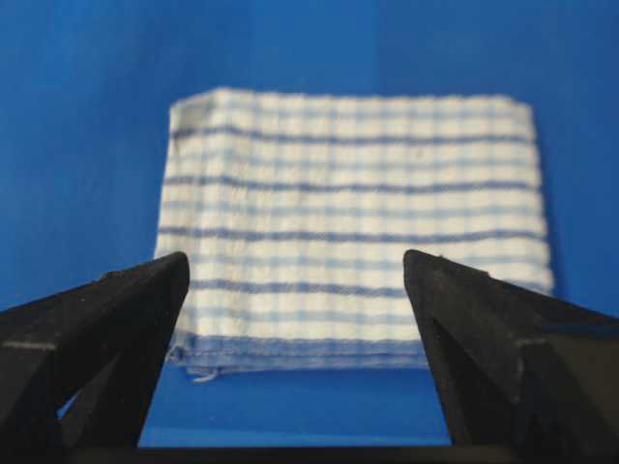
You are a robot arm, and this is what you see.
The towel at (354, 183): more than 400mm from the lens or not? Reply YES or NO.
NO

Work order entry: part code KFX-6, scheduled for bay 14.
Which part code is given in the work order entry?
Part code KFX-6

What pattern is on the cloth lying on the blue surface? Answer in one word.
Striped

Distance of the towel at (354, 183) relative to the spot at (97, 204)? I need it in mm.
131mm

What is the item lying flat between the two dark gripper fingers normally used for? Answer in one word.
Drying

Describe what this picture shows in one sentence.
A white cloth with blue stripes lies spread out on a blue surface, with two dark gripper fingers reaching in from the lower left and right.

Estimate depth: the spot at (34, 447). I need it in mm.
79mm

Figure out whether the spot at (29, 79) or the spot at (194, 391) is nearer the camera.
The spot at (194, 391)

